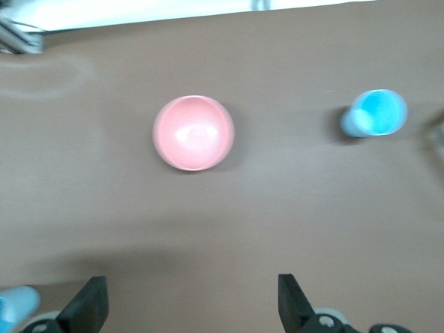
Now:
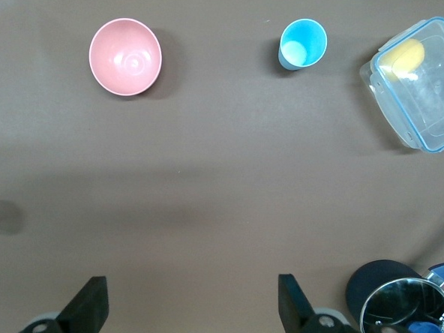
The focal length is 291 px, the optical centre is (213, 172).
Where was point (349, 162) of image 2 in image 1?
[430, 229]
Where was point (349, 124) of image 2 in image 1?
[423, 188]
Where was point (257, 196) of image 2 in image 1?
[333, 270]
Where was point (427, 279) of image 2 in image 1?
out of view
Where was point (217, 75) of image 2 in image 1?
[282, 145]
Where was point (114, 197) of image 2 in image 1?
[174, 278]
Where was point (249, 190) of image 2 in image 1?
[324, 265]
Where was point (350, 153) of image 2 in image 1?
[429, 219]
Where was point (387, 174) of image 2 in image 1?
out of view
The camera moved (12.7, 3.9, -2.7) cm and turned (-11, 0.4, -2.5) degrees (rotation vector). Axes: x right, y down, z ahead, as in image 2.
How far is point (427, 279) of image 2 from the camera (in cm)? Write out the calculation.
In image 1: out of view, so can't triangulate
Depth by eye ≈ 54.7 cm
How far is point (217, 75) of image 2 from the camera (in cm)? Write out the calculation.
In image 1: (282, 145)
Lens distortion: small
With the camera's turn undone = (282, 145) rotated by (11, -0.4, 2.5) degrees = (285, 90)
Parallax in x = 285 − 217 = 68 px
Pixels from centre = 285 − 213 = 72 px
Depth = (focal length × move right − pixels from centre × move ahead) / parallax = (291 × 12.7 − 72 × (-2.7)) / 68 = (3695.7 − (-194.4)) / 68 = 3890.1 / 68 = 57.2 cm
